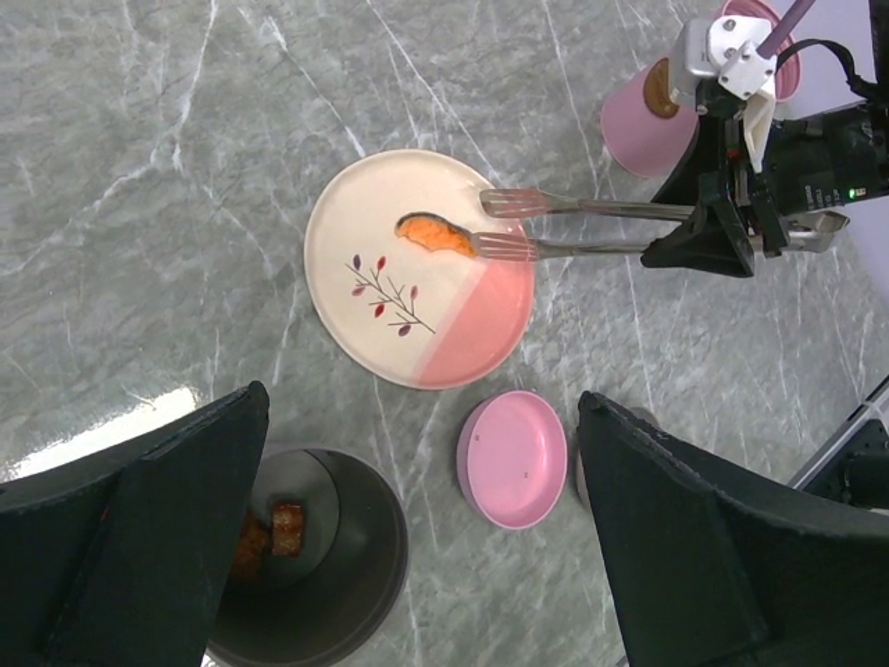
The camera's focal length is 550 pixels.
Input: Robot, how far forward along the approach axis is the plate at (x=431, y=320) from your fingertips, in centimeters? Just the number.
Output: 22.3
